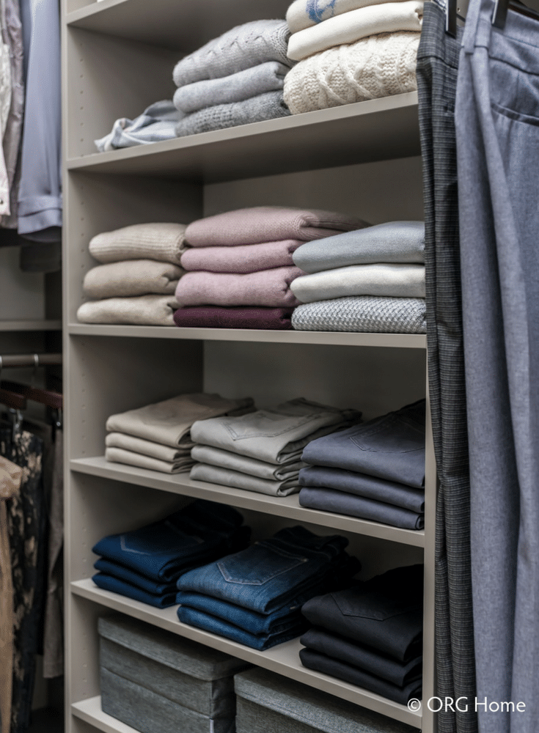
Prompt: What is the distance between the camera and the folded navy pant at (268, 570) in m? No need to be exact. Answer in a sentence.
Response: The distance between the lens and the folded navy pant at (268, 570) is 2.5 m.

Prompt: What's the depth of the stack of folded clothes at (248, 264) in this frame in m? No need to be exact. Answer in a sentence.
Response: From the viewpoint of this photo, the stack of folded clothes at (248, 264) is 2.4 m away.

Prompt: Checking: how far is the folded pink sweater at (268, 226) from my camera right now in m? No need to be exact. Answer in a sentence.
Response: The camera is separated from the folded pink sweater at (268, 226) by 2.4 m.

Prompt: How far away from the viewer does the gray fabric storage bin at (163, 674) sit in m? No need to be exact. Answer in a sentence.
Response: The camera is separated from the gray fabric storage bin at (163, 674) by 2.6 m.

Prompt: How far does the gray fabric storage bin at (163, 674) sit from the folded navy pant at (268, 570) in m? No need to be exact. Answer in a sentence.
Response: The segment joining the folded navy pant at (268, 570) and the gray fabric storage bin at (163, 674) has a length of 0.4 m.

